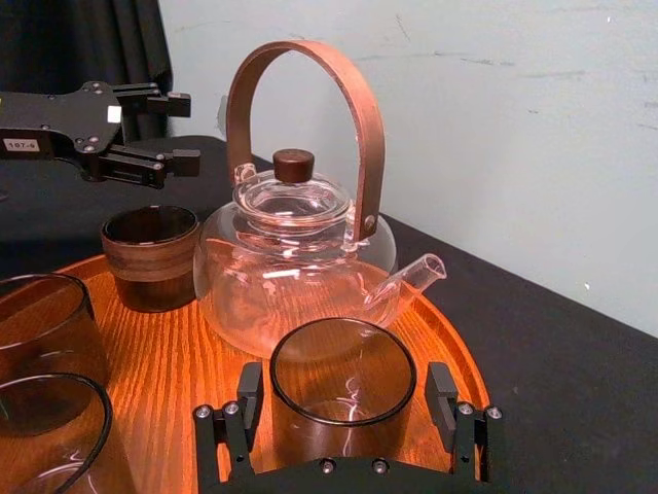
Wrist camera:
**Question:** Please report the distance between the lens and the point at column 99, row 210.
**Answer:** approx. 0.469 m

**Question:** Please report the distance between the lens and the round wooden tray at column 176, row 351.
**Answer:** approx. 0.269 m

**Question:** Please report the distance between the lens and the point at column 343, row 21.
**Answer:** approx. 0.467 m

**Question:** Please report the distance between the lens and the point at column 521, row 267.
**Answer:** approx. 0.388 m

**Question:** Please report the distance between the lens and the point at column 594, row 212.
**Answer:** approx. 0.327 m

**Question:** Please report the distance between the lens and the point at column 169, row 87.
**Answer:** approx. 0.893 m

